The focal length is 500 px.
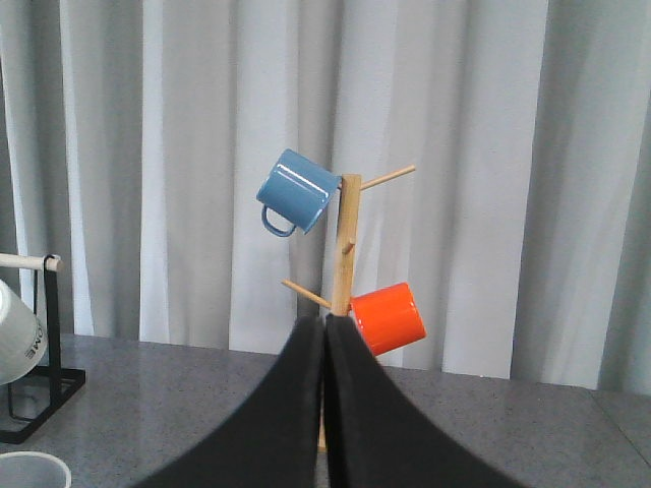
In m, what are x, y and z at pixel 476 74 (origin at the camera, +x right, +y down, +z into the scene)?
(0.195, -0.199, 0.637)

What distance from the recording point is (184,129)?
0.693 meters

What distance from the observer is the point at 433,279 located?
0.711 m

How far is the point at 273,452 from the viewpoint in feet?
0.206

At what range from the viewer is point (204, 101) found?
694mm

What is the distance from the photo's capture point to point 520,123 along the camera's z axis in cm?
63.2

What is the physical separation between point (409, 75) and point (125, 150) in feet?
1.360

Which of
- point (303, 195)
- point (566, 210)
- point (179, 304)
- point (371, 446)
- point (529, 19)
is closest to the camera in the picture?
point (371, 446)

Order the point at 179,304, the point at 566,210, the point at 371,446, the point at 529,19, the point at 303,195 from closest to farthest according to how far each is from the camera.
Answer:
the point at 371,446 → the point at 303,195 → the point at 529,19 → the point at 566,210 → the point at 179,304

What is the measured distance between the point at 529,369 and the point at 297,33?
0.563 metres

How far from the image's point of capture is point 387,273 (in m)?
0.698

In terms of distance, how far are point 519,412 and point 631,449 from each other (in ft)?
0.400

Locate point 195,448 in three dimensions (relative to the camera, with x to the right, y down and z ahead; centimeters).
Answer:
(-1.6, 2.7, 6.4)

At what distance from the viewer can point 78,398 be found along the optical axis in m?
0.601

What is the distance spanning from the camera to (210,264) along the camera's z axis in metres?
0.745

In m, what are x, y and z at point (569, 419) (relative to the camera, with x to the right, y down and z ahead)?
(0.305, 0.231, 0.624)

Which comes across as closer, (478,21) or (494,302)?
(478,21)

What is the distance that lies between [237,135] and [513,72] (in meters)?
0.365

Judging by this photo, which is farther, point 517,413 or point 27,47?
point 27,47

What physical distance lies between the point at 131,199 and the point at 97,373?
24.9cm

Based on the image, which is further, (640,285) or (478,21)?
(640,285)

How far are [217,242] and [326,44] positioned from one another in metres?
0.317

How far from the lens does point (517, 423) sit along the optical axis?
0.606 m
